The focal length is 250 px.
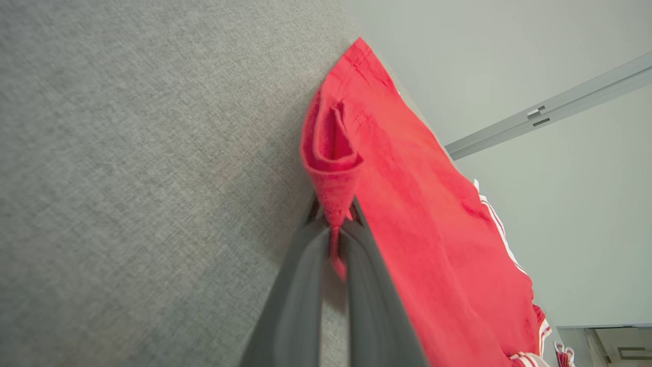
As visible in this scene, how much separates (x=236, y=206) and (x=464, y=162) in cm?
73.4

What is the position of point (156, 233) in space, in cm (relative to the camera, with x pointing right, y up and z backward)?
(-6.0, -1.8, -8.8)

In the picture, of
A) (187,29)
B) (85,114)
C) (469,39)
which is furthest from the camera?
(469,39)

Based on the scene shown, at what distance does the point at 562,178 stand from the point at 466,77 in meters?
0.38

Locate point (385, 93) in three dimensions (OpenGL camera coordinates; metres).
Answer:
(0.051, 0.076, -0.207)

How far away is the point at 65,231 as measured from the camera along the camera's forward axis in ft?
0.24

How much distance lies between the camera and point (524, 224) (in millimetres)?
748

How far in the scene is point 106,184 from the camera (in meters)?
0.08

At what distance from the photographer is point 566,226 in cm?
70.2

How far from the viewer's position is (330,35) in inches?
8.51

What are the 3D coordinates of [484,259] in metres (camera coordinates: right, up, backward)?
(0.155, -0.073, -0.239)

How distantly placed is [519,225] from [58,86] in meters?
0.98

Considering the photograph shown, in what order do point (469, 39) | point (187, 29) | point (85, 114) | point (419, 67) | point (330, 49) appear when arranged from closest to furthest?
point (85, 114) < point (187, 29) < point (330, 49) < point (469, 39) < point (419, 67)

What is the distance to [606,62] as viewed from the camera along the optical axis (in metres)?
0.45

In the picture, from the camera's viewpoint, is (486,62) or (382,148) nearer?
(382,148)

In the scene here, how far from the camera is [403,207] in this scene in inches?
6.56

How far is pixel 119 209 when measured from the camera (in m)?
0.08

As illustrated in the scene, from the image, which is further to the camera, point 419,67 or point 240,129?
point 419,67

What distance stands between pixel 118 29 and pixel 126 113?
4.0cm

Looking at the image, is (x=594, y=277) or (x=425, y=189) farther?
(x=594, y=277)

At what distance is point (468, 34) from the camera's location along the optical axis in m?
0.50

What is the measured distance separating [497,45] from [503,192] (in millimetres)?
411

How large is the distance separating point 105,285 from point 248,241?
48 mm
